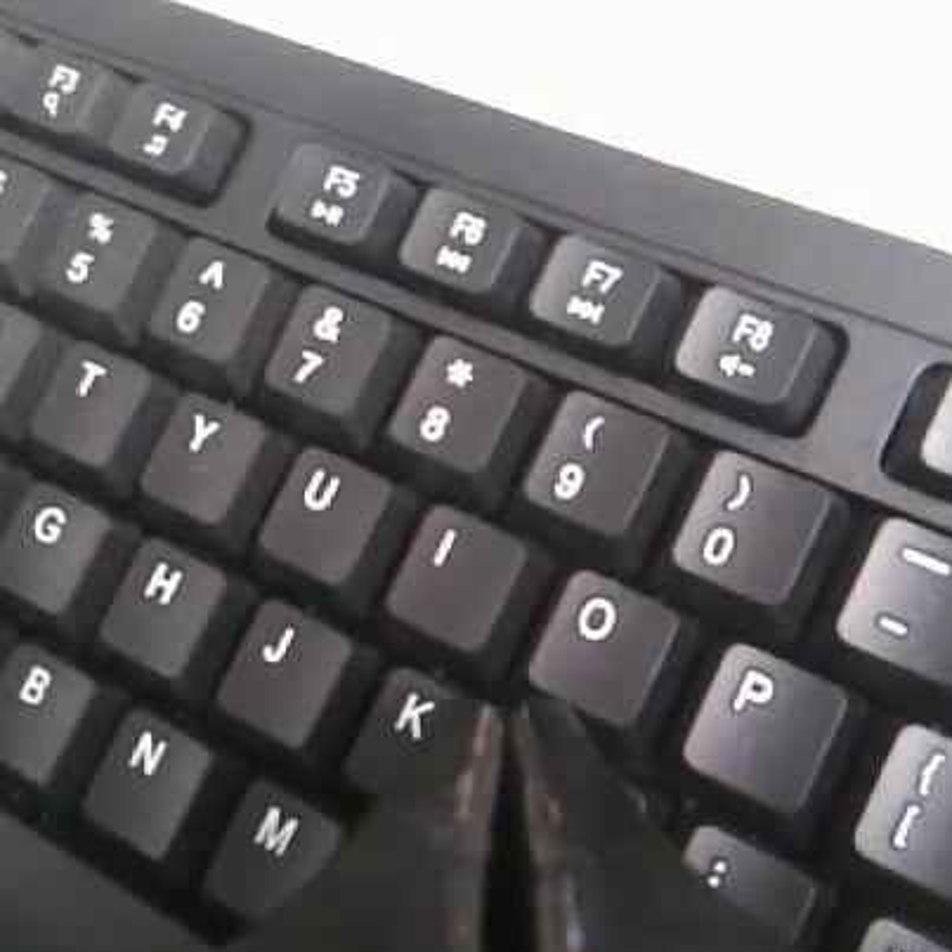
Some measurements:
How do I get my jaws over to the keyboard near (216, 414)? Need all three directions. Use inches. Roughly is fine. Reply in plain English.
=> To get to the keyboard: 1 in left, 1 in up and 2 in forward.
